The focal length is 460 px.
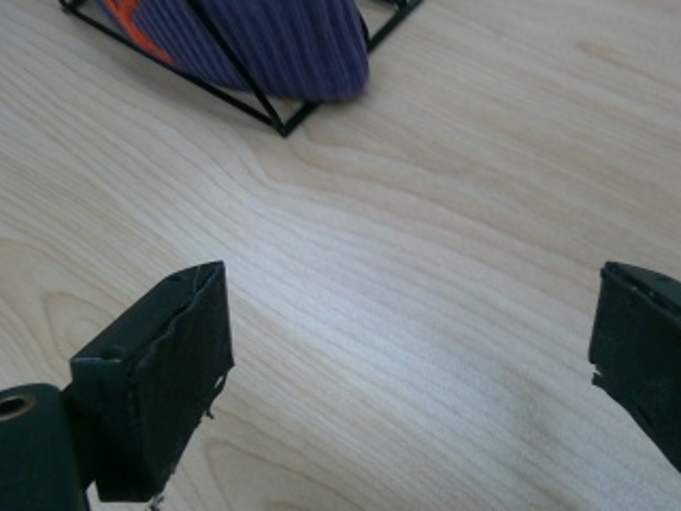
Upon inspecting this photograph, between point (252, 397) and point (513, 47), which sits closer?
point (252, 397)

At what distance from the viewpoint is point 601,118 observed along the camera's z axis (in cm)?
18.1

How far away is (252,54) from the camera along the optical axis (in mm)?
199

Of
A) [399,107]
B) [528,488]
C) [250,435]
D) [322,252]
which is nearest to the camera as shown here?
[528,488]

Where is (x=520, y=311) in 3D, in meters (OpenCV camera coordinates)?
(0.061, 0.019, 0.153)

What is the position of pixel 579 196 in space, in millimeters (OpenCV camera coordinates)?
(90, -22, 167)

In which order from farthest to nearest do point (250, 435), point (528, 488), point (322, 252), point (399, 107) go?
point (399, 107)
point (322, 252)
point (250, 435)
point (528, 488)

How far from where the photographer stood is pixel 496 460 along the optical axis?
135 mm

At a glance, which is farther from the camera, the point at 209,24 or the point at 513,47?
the point at 513,47

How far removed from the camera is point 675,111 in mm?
176

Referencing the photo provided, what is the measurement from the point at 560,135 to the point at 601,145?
16mm

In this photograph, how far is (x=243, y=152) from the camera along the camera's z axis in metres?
0.211

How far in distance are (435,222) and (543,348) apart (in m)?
0.060

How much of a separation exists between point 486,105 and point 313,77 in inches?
2.96

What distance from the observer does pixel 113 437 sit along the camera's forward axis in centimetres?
6.7

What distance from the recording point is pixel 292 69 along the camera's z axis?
0.198 meters

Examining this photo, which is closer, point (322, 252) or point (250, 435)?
point (250, 435)

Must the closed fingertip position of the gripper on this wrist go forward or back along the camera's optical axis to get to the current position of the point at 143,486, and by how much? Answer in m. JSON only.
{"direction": "back", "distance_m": 0.041}

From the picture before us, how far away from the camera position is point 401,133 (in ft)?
0.649

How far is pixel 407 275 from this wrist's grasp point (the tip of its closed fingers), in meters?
0.056

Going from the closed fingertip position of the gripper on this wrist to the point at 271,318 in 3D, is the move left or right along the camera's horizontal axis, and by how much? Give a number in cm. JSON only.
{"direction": "left", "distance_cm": 4.1}

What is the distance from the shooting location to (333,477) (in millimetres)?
142

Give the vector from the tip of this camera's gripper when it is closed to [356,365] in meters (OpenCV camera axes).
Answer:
(-0.011, 0.031, 0.045)

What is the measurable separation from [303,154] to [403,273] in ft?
0.239

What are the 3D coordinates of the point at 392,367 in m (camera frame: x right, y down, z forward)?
(0.018, 0.037, 0.154)

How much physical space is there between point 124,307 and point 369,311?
0.319ft

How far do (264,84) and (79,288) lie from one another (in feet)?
0.385
